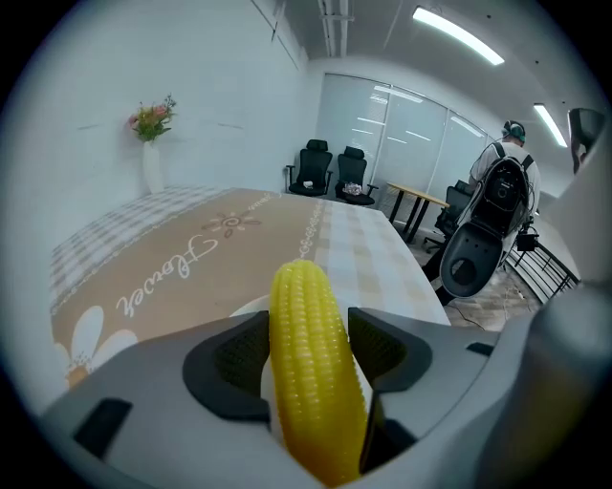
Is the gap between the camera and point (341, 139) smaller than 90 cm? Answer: Nope.
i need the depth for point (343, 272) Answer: Looks like 18.9 cm.
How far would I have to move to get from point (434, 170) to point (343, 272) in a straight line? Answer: Somewhere around 293.2 cm.
